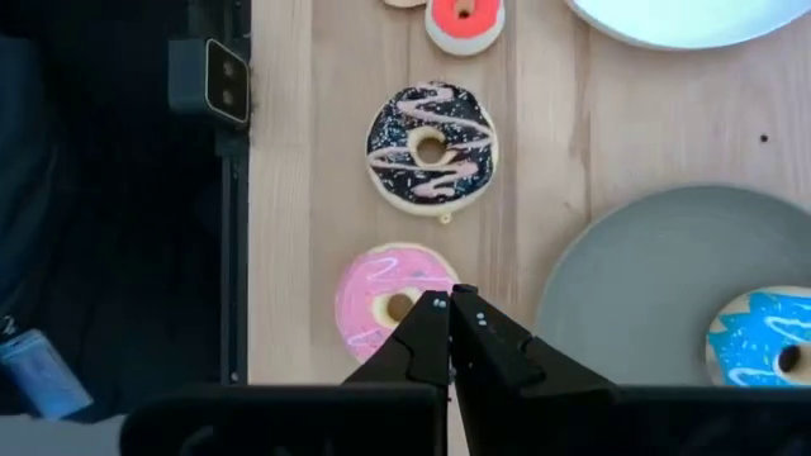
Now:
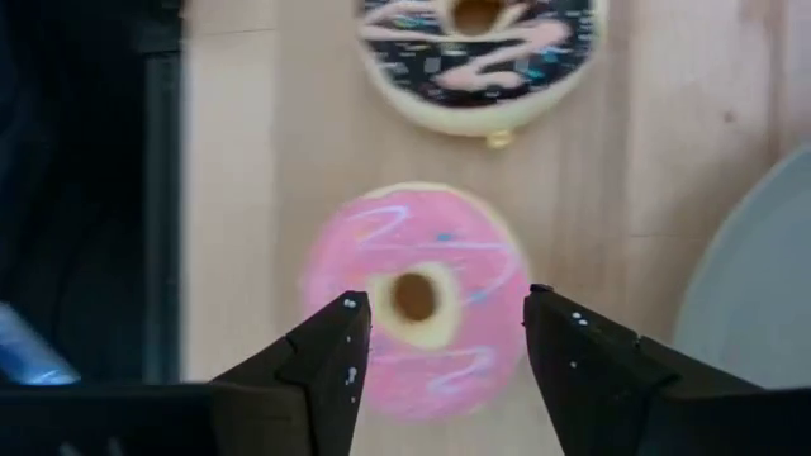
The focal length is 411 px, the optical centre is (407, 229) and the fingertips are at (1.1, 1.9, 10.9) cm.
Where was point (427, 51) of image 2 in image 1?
[405, 174]
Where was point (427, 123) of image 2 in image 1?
[405, 210]
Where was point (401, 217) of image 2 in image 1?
[393, 264]
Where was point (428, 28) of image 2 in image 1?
[406, 162]
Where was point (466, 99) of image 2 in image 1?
[428, 200]
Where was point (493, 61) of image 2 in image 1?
[441, 182]
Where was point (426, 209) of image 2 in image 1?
[406, 259]
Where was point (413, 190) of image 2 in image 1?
[399, 248]
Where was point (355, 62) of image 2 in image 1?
[364, 174]
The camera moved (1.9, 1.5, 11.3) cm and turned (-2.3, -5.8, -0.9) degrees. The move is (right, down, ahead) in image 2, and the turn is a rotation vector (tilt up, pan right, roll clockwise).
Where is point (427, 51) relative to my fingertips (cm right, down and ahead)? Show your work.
Match in image 1: (405, 174)
Lens distortion: small
Without the rotation = (405, 174) rotated by (2.3, 5.8, 0.9) degrees = (448, 157)
Parallax in y = 157 - 51 = 106 px
Pixels from centre = 157 - 229 = -72 px
Depth = (focal length * move down - pixels from centre * move ahead) / parallax = (411 * 1.5 - (-72) * 11.3) / 106 = (616.5 - (-813.6)) / 106 = 1430.1 / 106 = 13.5 cm
Right of the camera = (x - centre x) * depth / focal length = (427 - 407) * 13.5 / 411 = 0.7 cm
Down from the camera = (y - centre y) * depth / focal length = (51 - 229) * 13.5 / 411 = -5.8 cm
From the fingertips = (right, down, depth) - fingertips = (0.7, -5.8, 13.5) - (1.1, 1.9, 10.9) = (-0.4, -7.7, 2.6) cm
Between the fingers? no
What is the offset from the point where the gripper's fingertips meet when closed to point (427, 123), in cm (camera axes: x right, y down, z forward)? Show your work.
Match in image 1: (405, 210)
Lens distortion: small
Without the rotation = (405, 210) rotated by (2.3, 5.8, 0.9) degrees = (447, 194)
Parallax in y = 194 - 123 = 71 px
Pixels from centre = 194 - 229 = -35 px
Depth = (focal length * move down - pixels from centre * move ahead) / parallax = (411 * 1.5 - (-35) * 11.3) / 71 = (616.5 - (-395.5)) / 71 = 1012 / 71 = 14.3 cm
Right of the camera = (x - centre x) * depth / focal length = (427 - 407) * 14.3 / 411 = 0.7 cm
Down from the camera = (y - centre y) * depth / focal length = (123 - 229) * 14.3 / 411 = -3.7 cm
From the fingertips = (right, down, depth) - fingertips = (0.7, -3.7, 14.3) - (1.1, 1.9, 10.9) = (-0.4, -5.6, 3.4) cm
Between the fingers? no
